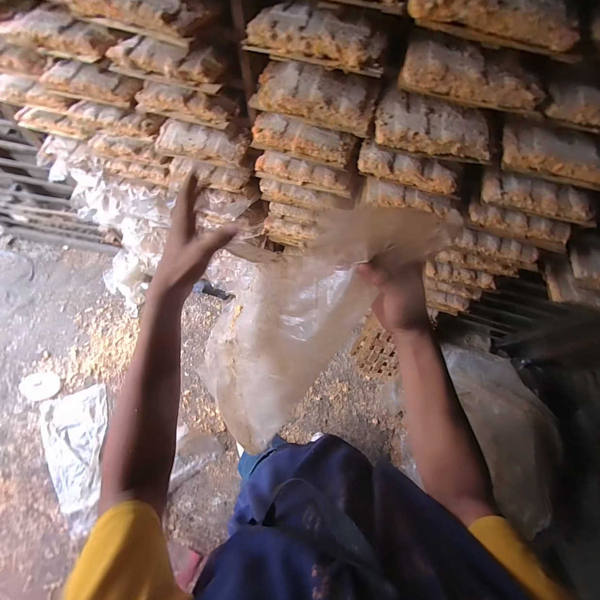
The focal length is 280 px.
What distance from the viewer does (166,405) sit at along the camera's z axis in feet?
1.065

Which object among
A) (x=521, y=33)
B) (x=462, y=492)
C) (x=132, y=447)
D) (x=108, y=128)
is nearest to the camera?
(x=132, y=447)

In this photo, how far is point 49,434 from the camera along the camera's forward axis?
4.176ft

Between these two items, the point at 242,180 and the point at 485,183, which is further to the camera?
the point at 242,180

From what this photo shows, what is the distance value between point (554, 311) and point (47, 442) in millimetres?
2191

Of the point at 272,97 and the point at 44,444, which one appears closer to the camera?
the point at 272,97

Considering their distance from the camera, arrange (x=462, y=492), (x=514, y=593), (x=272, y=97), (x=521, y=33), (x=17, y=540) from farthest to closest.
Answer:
(x=17, y=540) > (x=272, y=97) > (x=521, y=33) > (x=462, y=492) > (x=514, y=593)

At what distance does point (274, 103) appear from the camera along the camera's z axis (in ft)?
1.723

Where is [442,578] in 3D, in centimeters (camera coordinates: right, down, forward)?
(10.7, 20.9, 20.7)

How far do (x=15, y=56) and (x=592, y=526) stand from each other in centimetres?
239.9

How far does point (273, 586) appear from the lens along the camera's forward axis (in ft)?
0.617

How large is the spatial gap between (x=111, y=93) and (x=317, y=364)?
31.25 inches

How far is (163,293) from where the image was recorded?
0.314 m

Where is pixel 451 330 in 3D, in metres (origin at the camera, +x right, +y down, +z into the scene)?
(0.672, 0.135, 1.222)

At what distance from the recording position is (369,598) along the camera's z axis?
0.581ft

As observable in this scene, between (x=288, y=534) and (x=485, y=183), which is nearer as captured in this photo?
(x=288, y=534)

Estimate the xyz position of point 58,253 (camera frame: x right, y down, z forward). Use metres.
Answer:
(-1.502, -0.288, 1.711)

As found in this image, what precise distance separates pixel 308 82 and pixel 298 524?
0.691m

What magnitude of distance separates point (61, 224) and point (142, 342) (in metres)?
2.019

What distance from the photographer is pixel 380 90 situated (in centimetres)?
55.8

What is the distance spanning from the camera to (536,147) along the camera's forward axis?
501 millimetres

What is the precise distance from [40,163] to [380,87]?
1088mm

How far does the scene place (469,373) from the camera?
1214mm
